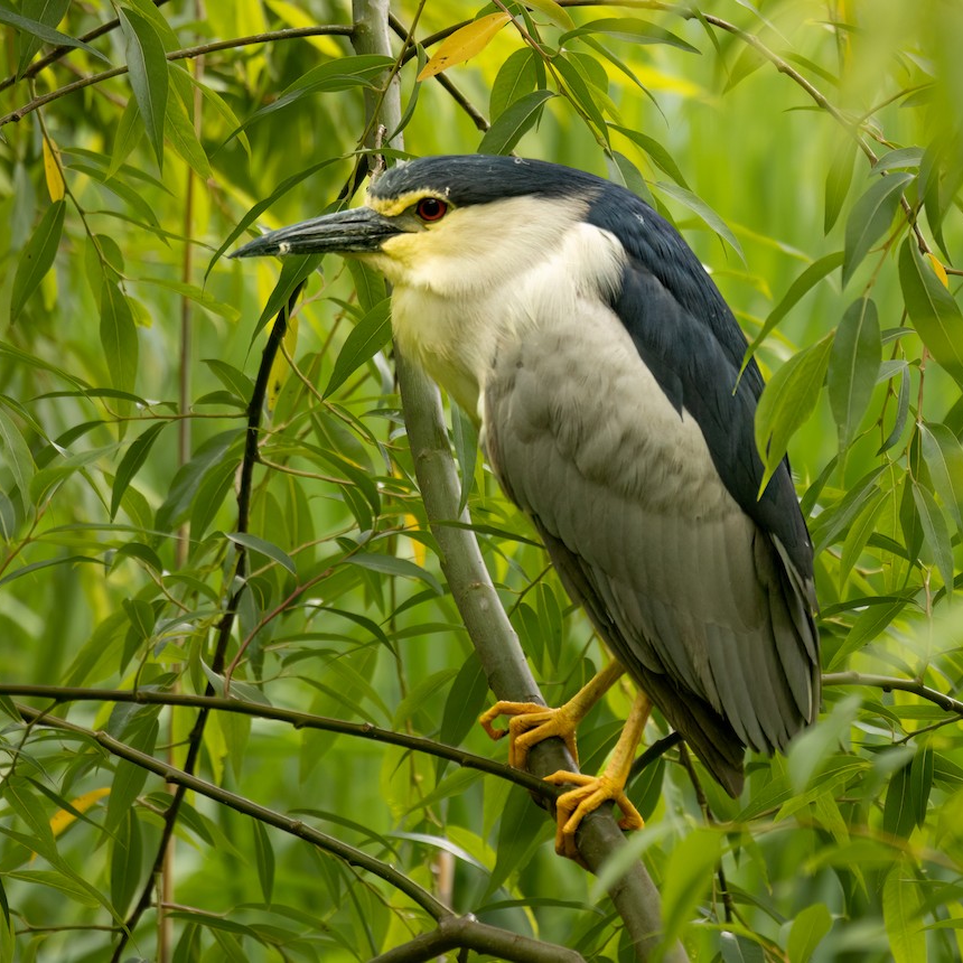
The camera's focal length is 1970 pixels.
Prompt: Set the gripper width for the black-crowned night heron: how wide is it (m)? Just the number.
Response: 0.137

Prompt: Work out how far the thin twig at (157, 698) is from the camera's viewpoint. Report lengths in m. Just the number.
Response: 0.799

